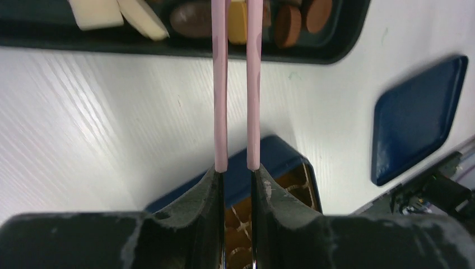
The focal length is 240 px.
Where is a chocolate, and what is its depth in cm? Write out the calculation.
Position in the image: (287, 23)
Endpoints: (274, 26), (301, 26)
Apparent size = 301 - 274 = 27 px
Actual size ≈ 2.3 cm
Distance from the camera = focal length × actual size / apparent size = 240 × 2.3 / 27 = 20.4 cm
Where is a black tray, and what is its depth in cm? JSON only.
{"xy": [38, 25], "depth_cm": 15.7}
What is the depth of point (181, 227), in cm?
4.1
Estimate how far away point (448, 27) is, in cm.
33.5
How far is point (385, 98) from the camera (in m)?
0.336
